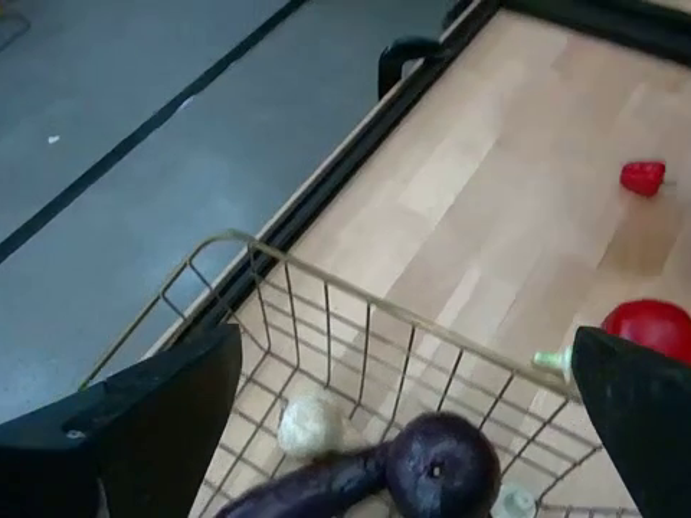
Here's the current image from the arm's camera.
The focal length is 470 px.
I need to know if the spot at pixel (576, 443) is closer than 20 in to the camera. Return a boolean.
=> True
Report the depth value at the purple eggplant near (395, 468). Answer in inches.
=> 10.7 in
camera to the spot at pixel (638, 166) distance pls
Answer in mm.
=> 421 mm
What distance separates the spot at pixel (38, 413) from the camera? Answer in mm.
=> 65 mm
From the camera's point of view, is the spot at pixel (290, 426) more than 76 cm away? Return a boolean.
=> False
